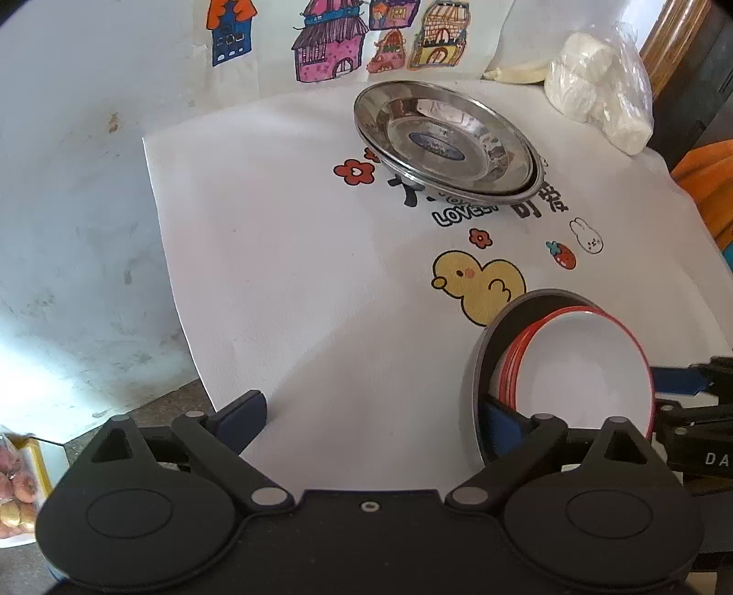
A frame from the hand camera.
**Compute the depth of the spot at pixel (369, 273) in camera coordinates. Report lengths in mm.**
Maybe 211 mm.

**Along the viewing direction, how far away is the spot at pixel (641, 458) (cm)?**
About 6.1 cm.

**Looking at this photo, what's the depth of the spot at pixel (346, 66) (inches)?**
Somewhere near 11.4 in.

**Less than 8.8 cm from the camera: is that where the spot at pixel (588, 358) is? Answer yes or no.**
no

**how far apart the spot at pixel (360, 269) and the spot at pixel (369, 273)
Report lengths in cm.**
Approximately 0.6 cm.

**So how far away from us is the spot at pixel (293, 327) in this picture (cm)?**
Approximately 18.8 cm.

